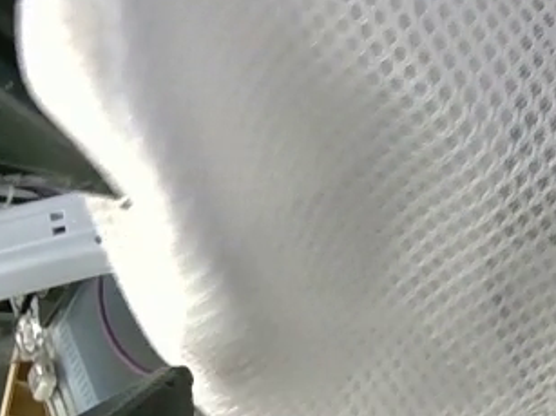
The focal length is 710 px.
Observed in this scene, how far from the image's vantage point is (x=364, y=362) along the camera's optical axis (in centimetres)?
16.4

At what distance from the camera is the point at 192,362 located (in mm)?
161

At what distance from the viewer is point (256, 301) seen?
0.155 metres

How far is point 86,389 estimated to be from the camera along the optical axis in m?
0.908

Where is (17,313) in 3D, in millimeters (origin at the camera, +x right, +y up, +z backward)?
(-356, -149, -1038)

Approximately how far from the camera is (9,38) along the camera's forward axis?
191 mm

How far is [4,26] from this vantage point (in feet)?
0.630

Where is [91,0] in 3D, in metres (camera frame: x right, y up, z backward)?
(-0.032, 0.037, -0.138)

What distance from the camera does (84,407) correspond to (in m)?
0.909

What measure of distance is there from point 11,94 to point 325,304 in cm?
9.3

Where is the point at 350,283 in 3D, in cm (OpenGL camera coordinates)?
(1.6, -1.7, -15.7)

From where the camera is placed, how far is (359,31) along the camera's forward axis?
14.2cm

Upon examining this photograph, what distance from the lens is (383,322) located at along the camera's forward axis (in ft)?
0.526
